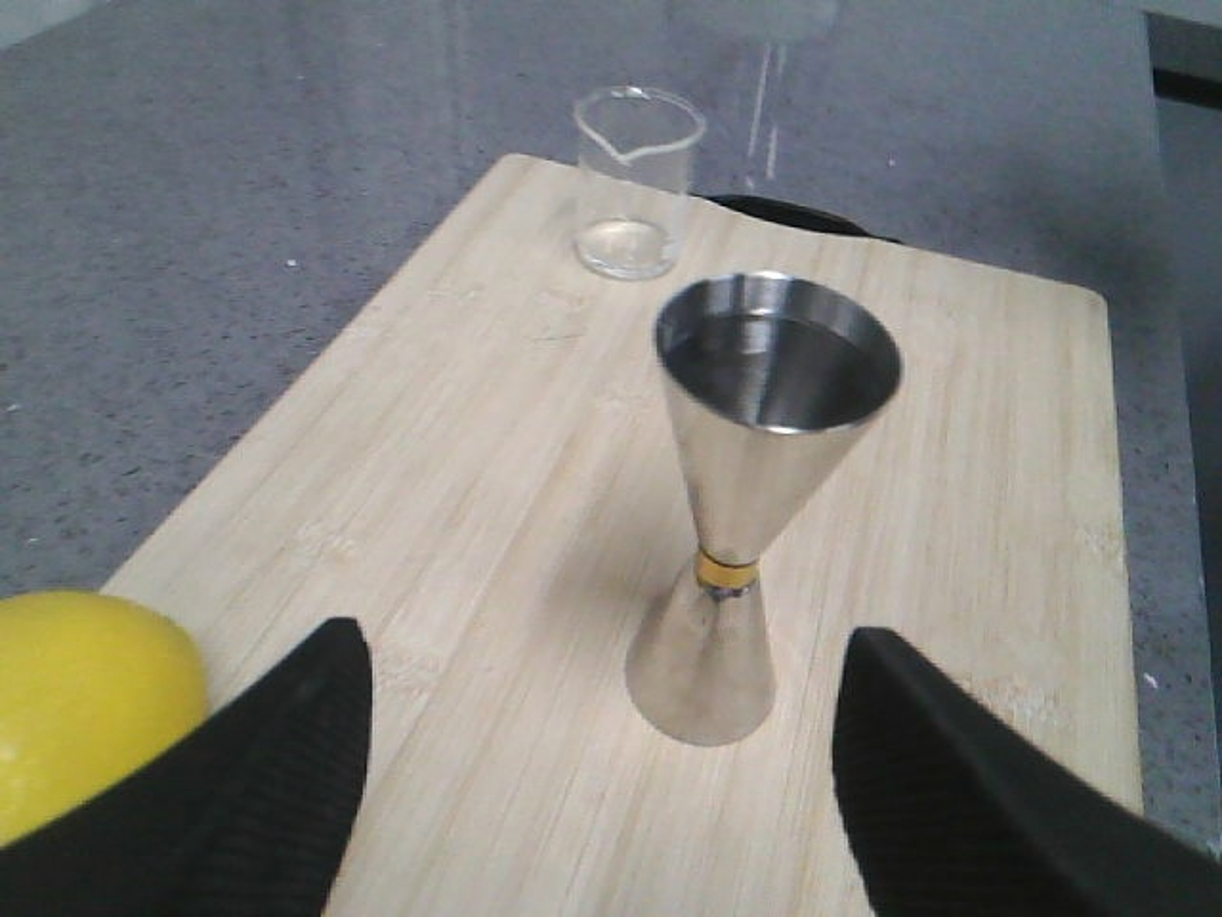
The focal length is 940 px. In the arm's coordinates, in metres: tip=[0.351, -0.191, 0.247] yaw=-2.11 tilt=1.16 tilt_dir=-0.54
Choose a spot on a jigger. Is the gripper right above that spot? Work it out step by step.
Jigger: at (757, 499)
Going straight down, the gripper lands: below the image
Error right in the image ~ 0.030 m
Error up in the image ~ 0.061 m
Image right, in the arm's axes = (cos(yaw), sin(yaw)) = (cos(-2.11), sin(-2.11)) = (-0.513, -0.858)
Image up, in the arm's axes = (-sin(yaw), cos(yaw)) = (0.858, -0.513)
Move = error right * image right + error up * image up = 0.030 * (-0.513, -0.858) + 0.061 * (0.858, -0.513) = (0.037, -0.057) m
New position = tip + move = (0.351, -0.191) + (0.037, -0.057) = (0.388, -0.248) m
Distance to move = sqrt(0.037**2 + (-0.057)**2) = 0.068 m
Lined up (within 0.02 m)? 0.068 >= 0.02, so no
